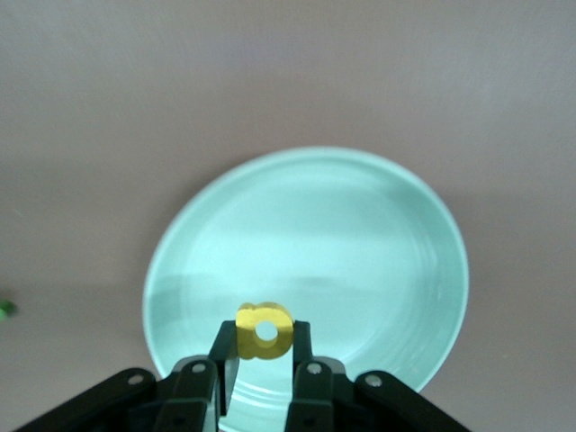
(1) Please compute the straight-line distance between the spot at x=282, y=198 and the green plate at x=360, y=234. [m] Tell me briefly.
Solution: It's about 0.057 m.
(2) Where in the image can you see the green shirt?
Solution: This image doesn't seem to have a green shirt in it.
